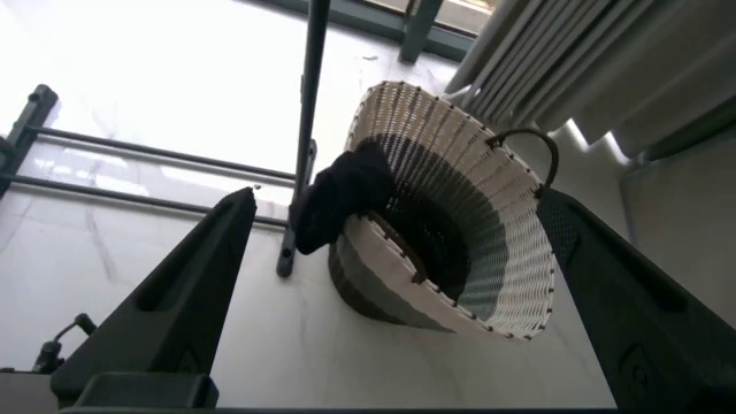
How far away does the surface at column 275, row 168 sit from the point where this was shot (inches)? 43.1in
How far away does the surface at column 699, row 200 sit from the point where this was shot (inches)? 44.5in
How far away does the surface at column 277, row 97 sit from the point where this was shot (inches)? 46.6in
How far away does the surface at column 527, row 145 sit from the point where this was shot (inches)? 53.8in
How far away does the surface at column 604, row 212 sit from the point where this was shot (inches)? 52.4in
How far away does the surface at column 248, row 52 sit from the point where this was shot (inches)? 47.9in
